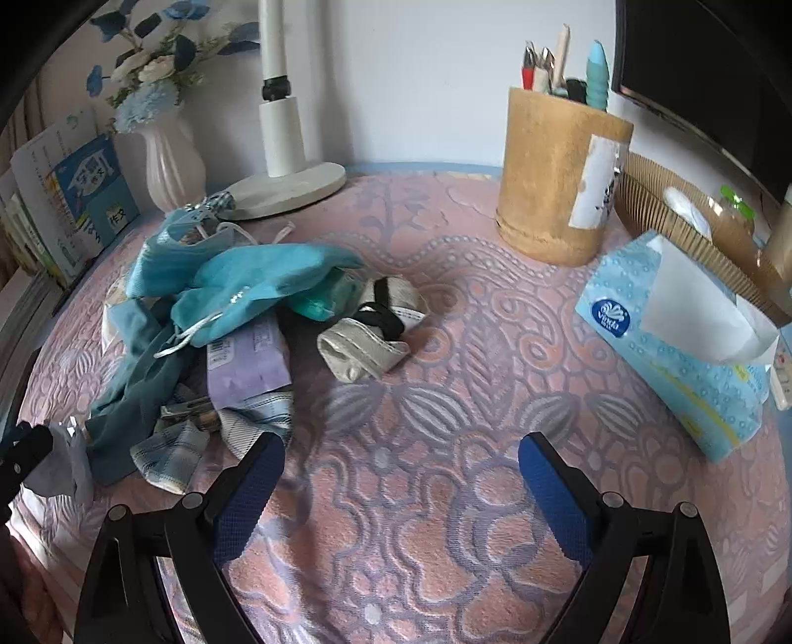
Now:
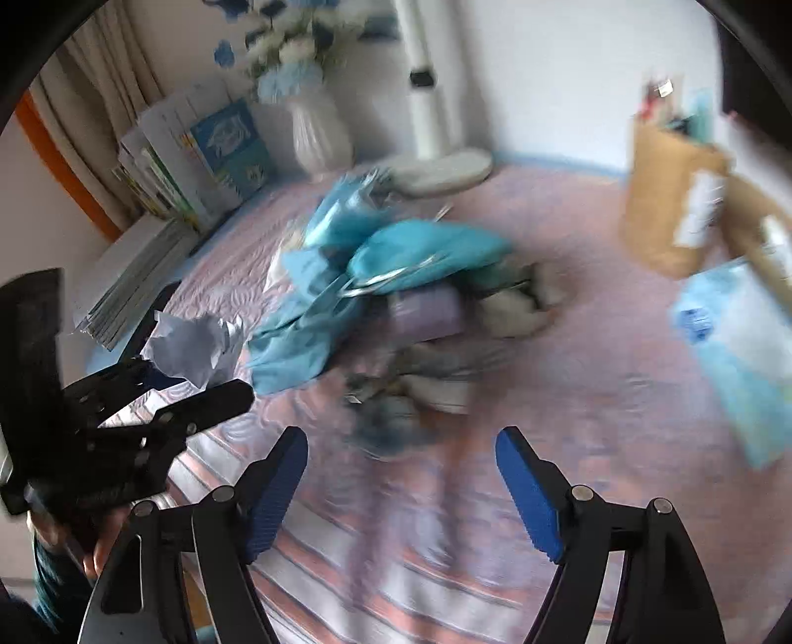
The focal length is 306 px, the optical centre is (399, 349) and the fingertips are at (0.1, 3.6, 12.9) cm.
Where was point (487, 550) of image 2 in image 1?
out of view
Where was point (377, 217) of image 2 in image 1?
[202, 250]
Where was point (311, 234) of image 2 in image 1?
[130, 282]
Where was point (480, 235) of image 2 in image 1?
[306, 252]
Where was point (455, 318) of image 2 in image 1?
[276, 366]
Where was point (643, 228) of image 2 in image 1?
[526, 214]
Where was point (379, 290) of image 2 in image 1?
[190, 343]
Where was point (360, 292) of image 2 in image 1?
[174, 348]
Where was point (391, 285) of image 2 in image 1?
[200, 335]
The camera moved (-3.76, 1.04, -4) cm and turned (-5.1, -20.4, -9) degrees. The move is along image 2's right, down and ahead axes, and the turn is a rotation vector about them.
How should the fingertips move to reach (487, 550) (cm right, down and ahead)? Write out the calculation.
Match in image 1: out of view, so can't triangulate
Depth ≈ 11.9 cm
Right of the camera ≈ 4.2 cm
Down from the camera ≈ 9.6 cm
From the fingertips = (right, down, depth) − fingertips = (4.2, 9.6, 11.9) − (0.1, 3.6, 12.9) = (4.1, 6.0, -1.0) cm
Between the fingers? no
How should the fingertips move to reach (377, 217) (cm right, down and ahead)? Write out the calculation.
Match in image 1: (202, 250)
Lens distortion: too large to triangulate
Depth ≈ 21.8 cm
Right of the camera ≈ -1.7 cm
Down from the camera ≈ -10.1 cm
From the fingertips = (right, down, depth) − fingertips = (-1.7, -10.1, 21.8) − (0.1, 3.6, 12.9) = (-1.8, -13.7, 8.9) cm
Between the fingers? no
